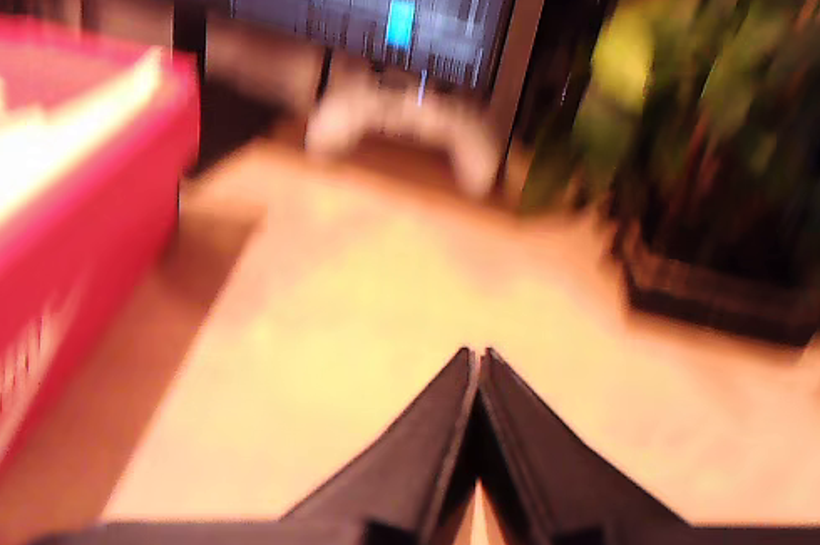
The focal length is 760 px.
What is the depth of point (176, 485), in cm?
31.3
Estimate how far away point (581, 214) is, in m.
0.590
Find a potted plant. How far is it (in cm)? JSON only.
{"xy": [777, 126], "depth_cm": 43.5}
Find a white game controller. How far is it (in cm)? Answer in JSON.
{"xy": [360, 109], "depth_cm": 60.3}
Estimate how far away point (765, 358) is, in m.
0.475
